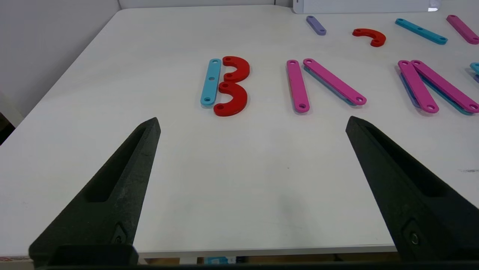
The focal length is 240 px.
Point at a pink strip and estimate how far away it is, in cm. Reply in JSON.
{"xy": [331, 80], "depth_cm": 35.4}
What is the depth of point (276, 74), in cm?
37.9
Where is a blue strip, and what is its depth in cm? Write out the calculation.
Location: (416, 29)
Endpoints: (396, 20), (445, 42)
Size in the image = √((445 - 396)² + (42 - 20)²) = 54 px
True size ≈ 10.1 cm
Distance from the camera = focal length × true size / size in the image = 240 × 10.1 / 54 = 44.9 cm
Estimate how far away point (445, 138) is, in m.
0.284
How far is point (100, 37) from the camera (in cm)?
49.9
